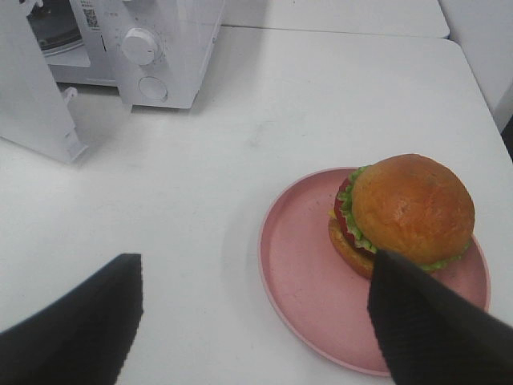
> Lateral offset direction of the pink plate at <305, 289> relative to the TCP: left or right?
Right
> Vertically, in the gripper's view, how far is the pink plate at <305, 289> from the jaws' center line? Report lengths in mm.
Down: 158 mm
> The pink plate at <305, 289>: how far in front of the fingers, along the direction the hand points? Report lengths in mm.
209 mm
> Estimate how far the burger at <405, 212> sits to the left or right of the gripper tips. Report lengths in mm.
Right: 115 mm
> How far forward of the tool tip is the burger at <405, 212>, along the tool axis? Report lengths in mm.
168 mm
